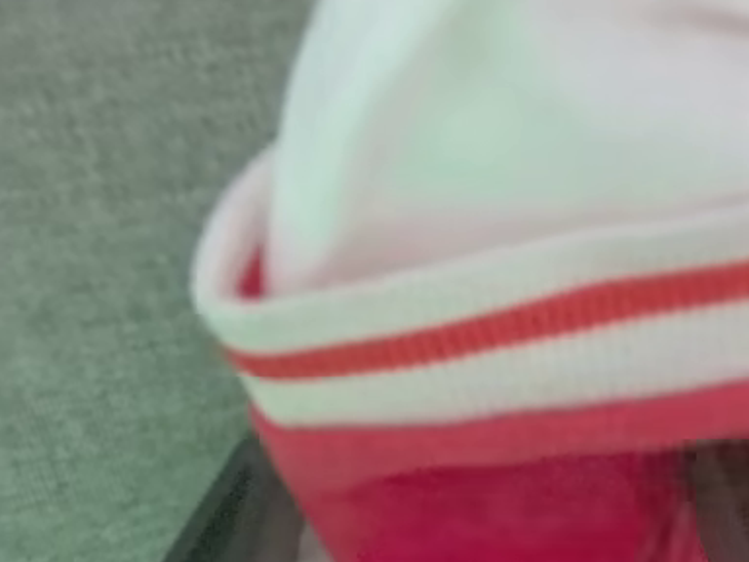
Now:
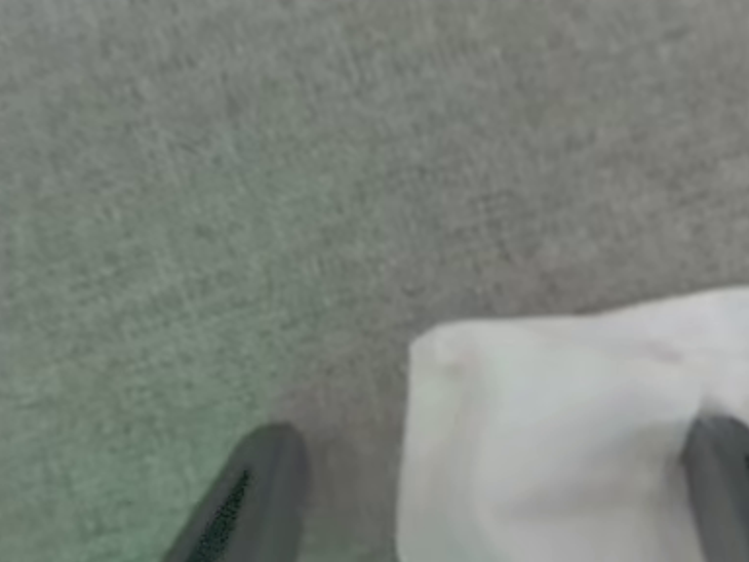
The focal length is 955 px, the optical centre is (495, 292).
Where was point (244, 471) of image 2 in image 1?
on the gripper
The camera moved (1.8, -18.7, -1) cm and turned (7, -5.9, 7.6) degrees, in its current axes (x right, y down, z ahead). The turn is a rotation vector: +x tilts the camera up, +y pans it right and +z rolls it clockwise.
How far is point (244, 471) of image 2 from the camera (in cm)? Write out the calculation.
Match in image 1: it moves with the camera, so can't triangulate
Depth ≈ 9.2 cm
